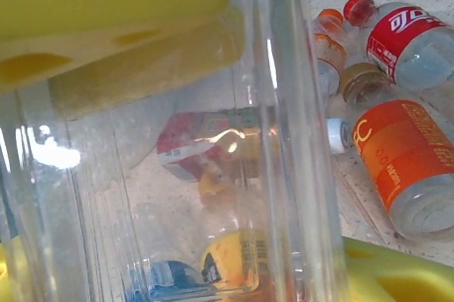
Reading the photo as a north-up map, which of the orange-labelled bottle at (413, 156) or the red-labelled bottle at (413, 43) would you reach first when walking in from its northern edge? The red-labelled bottle
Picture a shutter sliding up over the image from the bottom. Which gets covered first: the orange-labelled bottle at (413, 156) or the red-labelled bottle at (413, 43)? The orange-labelled bottle
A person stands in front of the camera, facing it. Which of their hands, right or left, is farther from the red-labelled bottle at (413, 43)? Right
